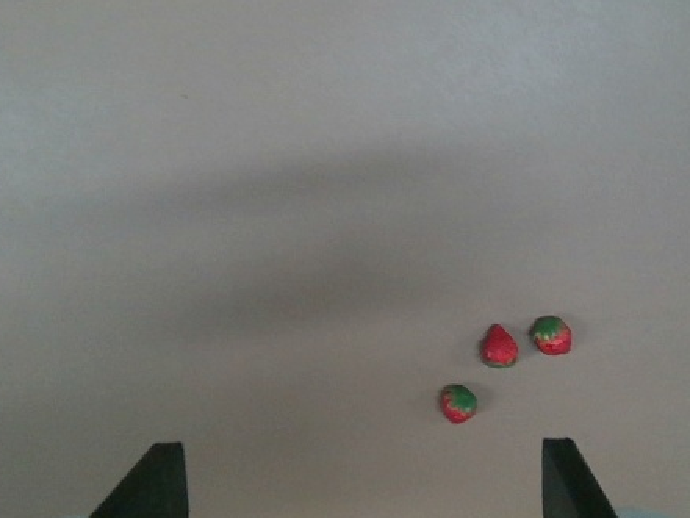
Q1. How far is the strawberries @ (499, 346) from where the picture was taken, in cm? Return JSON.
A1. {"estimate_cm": 52.1}

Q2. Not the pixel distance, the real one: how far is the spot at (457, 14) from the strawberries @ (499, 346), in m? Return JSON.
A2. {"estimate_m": 0.281}

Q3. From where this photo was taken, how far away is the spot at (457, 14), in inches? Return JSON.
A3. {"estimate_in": 18.5}

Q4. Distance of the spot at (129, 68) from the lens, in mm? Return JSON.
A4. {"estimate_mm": 518}

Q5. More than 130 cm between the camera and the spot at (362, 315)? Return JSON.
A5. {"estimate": false}

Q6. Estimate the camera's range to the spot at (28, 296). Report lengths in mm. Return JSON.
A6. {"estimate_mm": 585}

